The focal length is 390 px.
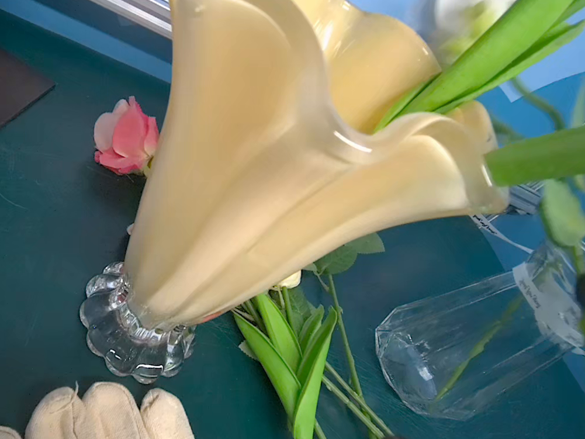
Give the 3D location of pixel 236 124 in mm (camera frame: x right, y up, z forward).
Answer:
(-20, 30, 133)

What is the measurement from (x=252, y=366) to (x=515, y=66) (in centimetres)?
24.3

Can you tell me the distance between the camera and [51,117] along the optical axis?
1.042ft

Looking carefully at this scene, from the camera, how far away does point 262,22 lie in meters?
0.114

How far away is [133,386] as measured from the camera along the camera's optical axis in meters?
0.242

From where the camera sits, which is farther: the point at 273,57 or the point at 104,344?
the point at 104,344

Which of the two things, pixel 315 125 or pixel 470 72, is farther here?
pixel 470 72

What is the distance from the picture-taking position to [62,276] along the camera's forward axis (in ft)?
0.810

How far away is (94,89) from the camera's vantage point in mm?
377

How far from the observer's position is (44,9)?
1.232 feet

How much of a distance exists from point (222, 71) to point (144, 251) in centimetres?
10.8

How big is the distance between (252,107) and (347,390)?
30.0cm

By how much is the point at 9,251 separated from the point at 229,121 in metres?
0.202

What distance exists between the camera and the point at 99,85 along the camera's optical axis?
386 millimetres

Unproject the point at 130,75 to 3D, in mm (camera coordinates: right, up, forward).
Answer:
(-191, 160, 431)

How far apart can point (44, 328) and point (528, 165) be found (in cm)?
25.3

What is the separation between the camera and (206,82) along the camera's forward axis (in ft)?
0.432

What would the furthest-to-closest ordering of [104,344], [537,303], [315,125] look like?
[537,303], [104,344], [315,125]

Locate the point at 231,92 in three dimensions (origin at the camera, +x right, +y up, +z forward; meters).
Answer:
(-0.021, 0.039, 0.129)

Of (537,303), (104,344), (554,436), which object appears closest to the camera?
(104,344)

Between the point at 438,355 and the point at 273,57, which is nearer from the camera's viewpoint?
the point at 273,57

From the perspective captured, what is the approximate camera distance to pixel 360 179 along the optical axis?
0.135 metres

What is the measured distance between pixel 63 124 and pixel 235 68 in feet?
0.917
